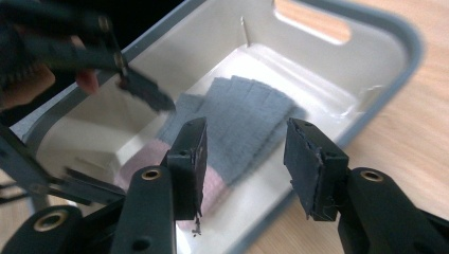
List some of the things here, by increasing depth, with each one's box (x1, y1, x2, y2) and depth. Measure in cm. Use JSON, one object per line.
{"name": "pink cloth", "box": [114, 139, 229, 230], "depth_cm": 20.3}
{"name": "gray cloth", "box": [157, 76, 304, 185], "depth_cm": 21.3}
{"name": "white plastic bin", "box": [26, 0, 421, 253], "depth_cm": 22.5}

